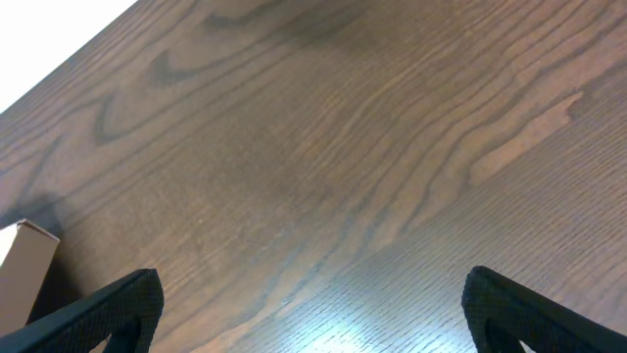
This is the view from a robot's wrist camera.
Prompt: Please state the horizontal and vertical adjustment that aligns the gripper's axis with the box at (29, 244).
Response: 27.3 cm to the left and 11.6 cm down

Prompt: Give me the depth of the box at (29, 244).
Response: About 30.4 cm

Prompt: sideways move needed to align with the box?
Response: 27.3 cm to the left

